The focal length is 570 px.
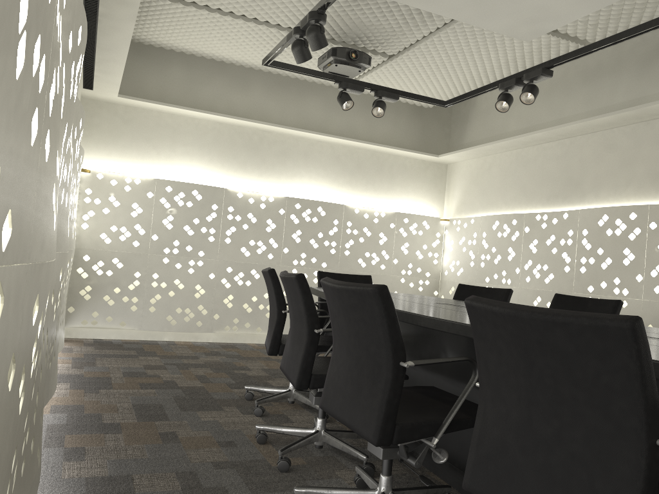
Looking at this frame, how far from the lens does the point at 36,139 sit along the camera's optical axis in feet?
2.55

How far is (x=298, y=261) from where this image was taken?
5431 mm

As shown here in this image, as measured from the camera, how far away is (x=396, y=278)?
19.2 feet

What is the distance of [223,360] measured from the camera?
14.3ft

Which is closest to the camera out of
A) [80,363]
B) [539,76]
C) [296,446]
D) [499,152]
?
[296,446]

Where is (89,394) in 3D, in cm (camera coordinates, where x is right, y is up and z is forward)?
(-128, -78, 303)

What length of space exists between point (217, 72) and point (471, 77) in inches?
89.5

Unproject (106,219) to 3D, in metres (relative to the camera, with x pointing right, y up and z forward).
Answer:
(-1.85, 0.23, 4.74)

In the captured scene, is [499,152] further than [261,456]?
Yes

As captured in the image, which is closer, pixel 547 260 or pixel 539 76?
pixel 539 76

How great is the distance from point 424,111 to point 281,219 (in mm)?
2053

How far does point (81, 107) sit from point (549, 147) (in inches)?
150

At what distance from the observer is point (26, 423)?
3.81ft

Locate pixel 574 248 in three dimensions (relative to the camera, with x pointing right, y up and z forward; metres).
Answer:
(1.91, -0.01, 4.45)

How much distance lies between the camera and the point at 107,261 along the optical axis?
15.5 feet

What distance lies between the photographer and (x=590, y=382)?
104cm

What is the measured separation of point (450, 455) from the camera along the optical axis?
2204 mm

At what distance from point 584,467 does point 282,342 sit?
81.1 inches

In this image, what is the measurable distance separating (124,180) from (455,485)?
3754 mm

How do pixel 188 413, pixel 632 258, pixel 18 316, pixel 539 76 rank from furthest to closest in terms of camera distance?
pixel 632 258 > pixel 539 76 > pixel 188 413 > pixel 18 316

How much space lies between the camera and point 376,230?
5.76 m

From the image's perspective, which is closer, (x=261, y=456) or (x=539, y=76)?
(x=261, y=456)

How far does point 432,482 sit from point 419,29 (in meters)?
3.23
